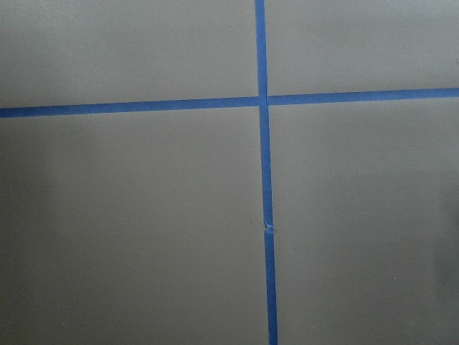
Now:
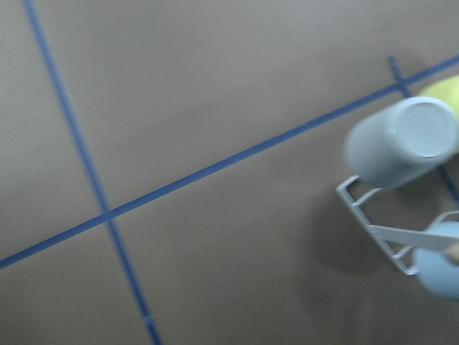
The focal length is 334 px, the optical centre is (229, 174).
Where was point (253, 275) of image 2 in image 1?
[396, 226]
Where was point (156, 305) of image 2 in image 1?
[282, 217]
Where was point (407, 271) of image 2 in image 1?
out of view
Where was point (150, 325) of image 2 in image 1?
[268, 234]
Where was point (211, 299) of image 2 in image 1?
[342, 233]
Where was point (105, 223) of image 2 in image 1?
[260, 108]
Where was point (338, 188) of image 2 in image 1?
out of view
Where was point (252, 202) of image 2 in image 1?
[429, 149]
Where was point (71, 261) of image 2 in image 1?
[208, 134]
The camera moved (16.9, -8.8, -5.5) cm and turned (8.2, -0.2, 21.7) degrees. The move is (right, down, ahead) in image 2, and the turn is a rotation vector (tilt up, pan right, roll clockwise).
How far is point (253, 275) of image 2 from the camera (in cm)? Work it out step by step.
Match in image 1: (396, 226)
Lens distortion: small
Without the rotation = (396, 226) rotated by (-8.2, 0.2, -21.7) degrees = (417, 207)
Shift in x = 417 - 253 = 164 px
Pixels from centre = 417 - 229 = 188 px
Depth = (focal length * move right - pixels from centre * move ahead) / shift = (334 * 16.9 - 188 * (-5.5)) / 164 = (5644.6 - (-1034)) / 164 = 6678.6 / 164 = 40.7 cm
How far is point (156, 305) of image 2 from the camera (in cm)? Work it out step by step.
Match in image 1: (282, 217)
Lens distortion: small
Without the rotation = (282, 217) rotated by (-8.2, 0.2, -21.7) degrees = (306, 242)
Shift in x = 306 - 156 = 150 px
Pixels from centre = 306 - 229 = 77 px
Depth = (focal length * move right - pixels from centre * move ahead) / shift = (334 * 16.9 - 77 * (-5.5)) / 150 = (5644.6 - (-423.5)) / 150 = 6068.1 / 150 = 40.5 cm
